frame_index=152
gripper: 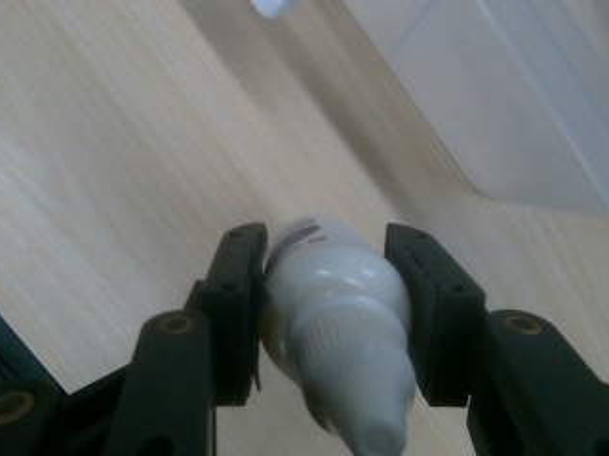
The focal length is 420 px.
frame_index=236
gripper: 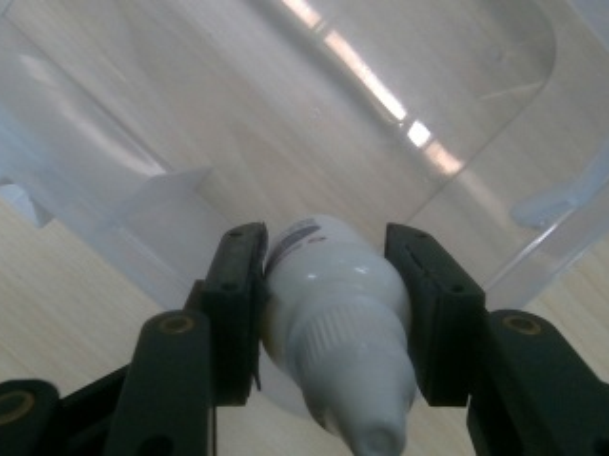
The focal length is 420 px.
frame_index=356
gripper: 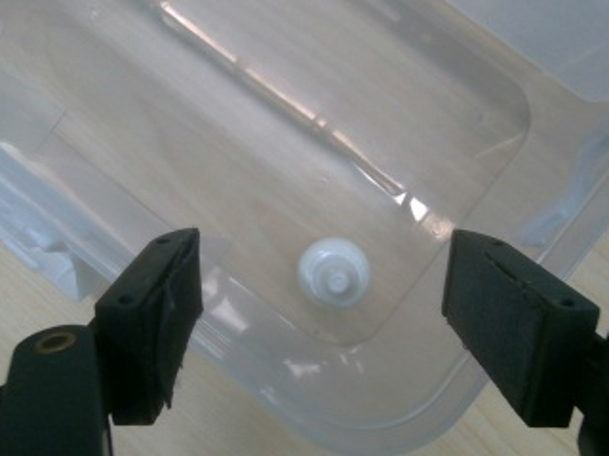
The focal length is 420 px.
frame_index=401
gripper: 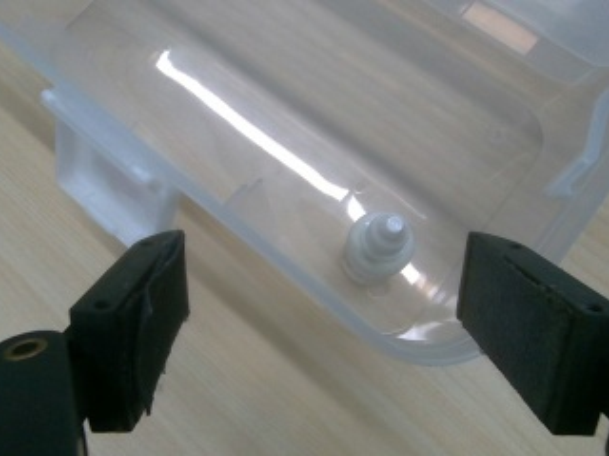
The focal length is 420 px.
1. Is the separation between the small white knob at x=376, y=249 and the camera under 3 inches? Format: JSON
{"estimate": false}
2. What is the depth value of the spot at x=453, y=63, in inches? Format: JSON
{"estimate_in": 10.8}
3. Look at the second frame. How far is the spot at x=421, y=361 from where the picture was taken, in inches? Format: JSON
{"estimate_in": 3.2}
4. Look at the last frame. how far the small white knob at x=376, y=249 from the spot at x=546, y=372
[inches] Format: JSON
{"estimate_in": 4.1}
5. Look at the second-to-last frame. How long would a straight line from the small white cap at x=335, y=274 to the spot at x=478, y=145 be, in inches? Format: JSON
{"estimate_in": 4.1}
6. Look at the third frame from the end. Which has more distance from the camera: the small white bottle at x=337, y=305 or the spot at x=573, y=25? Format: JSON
{"estimate": "spot at x=573, y=25"}
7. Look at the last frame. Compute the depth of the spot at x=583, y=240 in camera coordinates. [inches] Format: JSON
{"estimate_in": 9.7}
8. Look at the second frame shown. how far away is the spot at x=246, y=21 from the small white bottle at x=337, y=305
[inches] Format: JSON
{"estimate_in": 6.6}
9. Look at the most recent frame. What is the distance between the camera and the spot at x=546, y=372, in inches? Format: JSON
{"estimate_in": 2.9}
